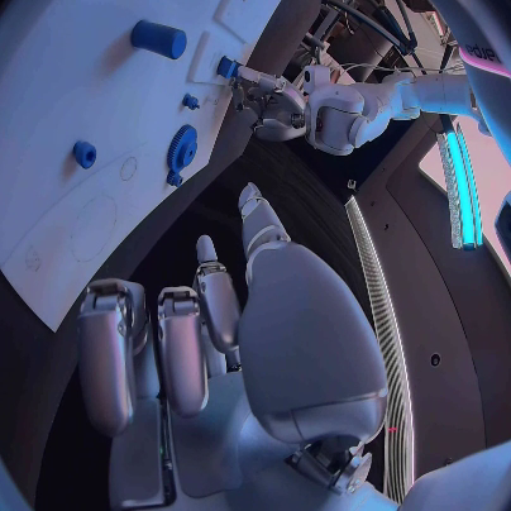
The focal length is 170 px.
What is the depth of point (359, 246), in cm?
200.0
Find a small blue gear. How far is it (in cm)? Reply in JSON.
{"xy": [182, 149], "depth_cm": 21.0}
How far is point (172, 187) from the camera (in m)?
0.28
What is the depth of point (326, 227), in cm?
172.1
